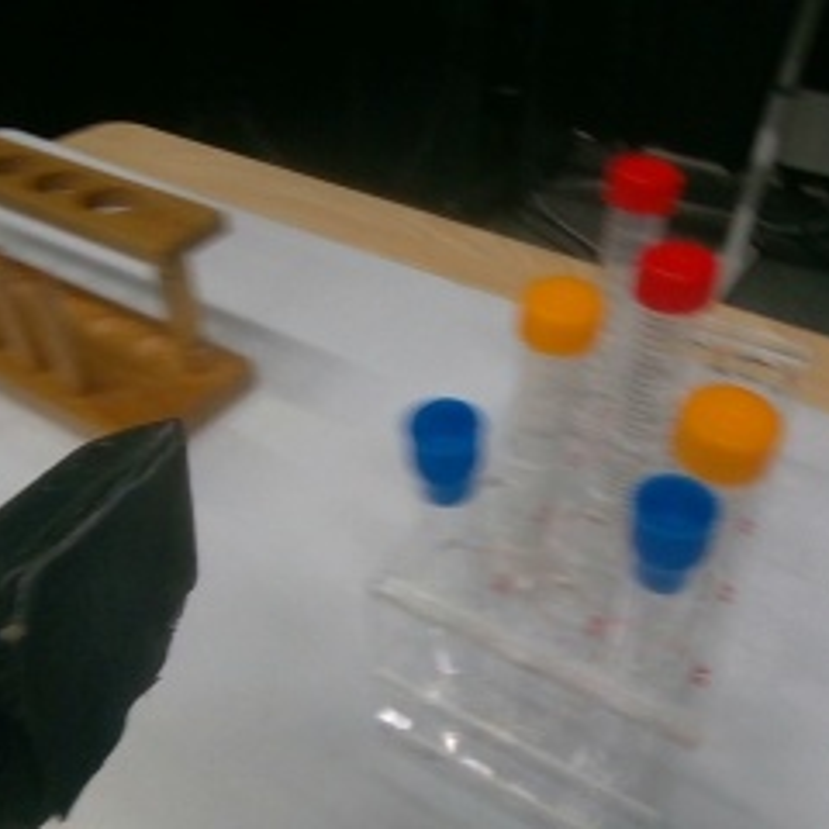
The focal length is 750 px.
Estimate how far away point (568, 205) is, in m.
1.877
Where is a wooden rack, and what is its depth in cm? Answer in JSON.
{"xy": [122, 371], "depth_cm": 32.3}
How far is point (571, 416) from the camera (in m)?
0.205
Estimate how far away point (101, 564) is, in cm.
6.9
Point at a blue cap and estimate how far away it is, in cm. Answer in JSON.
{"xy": [675, 506], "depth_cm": 14.1}
